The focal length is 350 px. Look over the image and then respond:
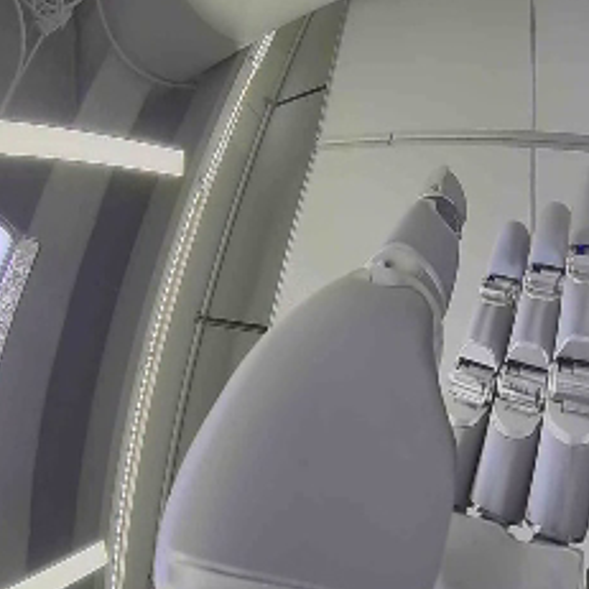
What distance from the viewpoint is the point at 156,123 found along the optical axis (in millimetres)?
1965

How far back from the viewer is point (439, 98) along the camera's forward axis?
1074 millimetres

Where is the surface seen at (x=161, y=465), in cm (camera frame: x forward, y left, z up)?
(168.2, 70.8, -67.3)

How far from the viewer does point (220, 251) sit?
1.89 meters

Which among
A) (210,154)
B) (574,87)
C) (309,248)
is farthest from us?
(210,154)

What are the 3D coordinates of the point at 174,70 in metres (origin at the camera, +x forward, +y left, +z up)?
(1.893, 0.754, 1.029)

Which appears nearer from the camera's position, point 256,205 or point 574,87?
point 574,87

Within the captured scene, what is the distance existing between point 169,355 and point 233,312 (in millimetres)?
362

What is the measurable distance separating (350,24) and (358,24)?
0.05 metres

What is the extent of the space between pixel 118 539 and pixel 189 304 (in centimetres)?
97.8

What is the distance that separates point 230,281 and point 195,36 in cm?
106.0

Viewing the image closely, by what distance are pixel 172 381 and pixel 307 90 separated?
140.2 centimetres

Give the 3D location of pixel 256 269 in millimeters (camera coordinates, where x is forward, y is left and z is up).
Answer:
(1709, 187, 98)

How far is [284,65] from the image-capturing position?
79.56 inches

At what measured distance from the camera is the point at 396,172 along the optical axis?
112.0 cm

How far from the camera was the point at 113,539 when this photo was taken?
1.42m

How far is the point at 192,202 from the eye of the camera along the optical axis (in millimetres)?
1681

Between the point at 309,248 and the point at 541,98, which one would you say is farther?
the point at 309,248

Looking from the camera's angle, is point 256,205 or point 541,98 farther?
point 256,205

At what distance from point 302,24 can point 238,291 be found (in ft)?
4.74

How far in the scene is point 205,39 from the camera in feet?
5.56

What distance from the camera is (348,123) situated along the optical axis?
4.281 ft

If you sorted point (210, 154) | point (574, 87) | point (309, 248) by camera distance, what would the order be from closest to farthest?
point (574, 87), point (309, 248), point (210, 154)
